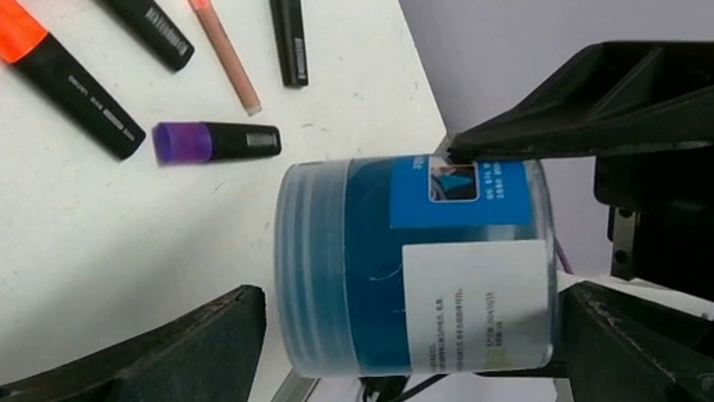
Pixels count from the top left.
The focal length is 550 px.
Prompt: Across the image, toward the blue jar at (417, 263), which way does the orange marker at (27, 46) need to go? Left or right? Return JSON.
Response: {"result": "right"}

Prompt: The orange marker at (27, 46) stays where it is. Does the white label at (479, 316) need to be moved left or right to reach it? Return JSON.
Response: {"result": "left"}

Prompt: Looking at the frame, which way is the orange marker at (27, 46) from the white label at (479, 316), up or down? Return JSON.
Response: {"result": "up"}

